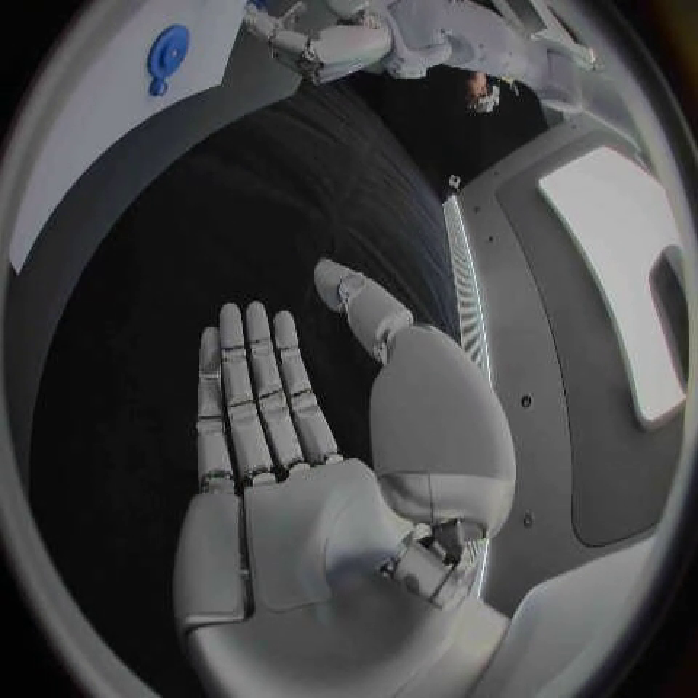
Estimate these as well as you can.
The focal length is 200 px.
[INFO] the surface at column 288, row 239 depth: 72.0 cm
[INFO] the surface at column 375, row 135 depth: 147.8 cm
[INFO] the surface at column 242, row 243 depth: 59.6 cm
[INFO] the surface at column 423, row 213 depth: 171.0 cm
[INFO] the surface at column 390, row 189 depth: 136.9 cm
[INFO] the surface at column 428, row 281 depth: 144.5 cm
